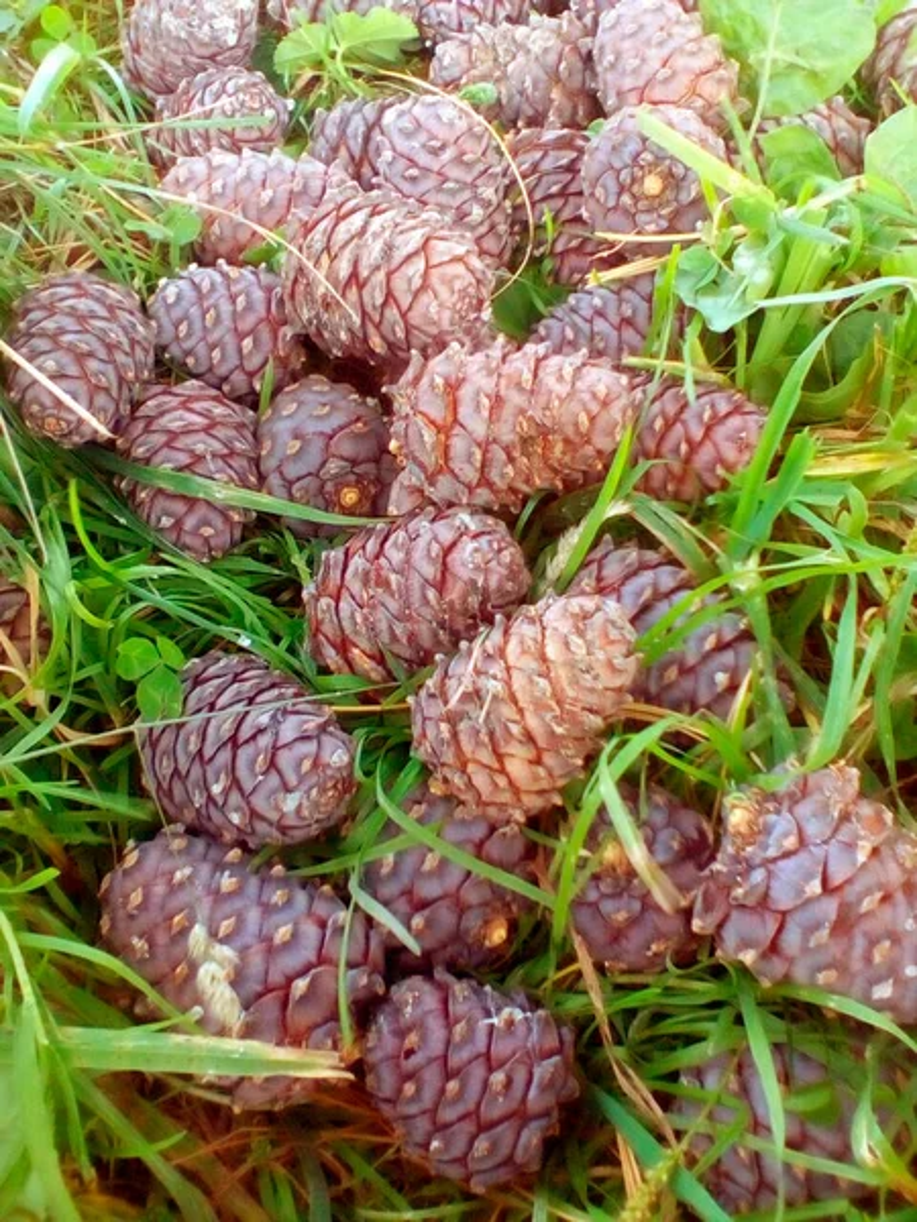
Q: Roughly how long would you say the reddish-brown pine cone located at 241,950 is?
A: Approximately 0.078 m
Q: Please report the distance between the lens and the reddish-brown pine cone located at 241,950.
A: Approximately 0.477 m
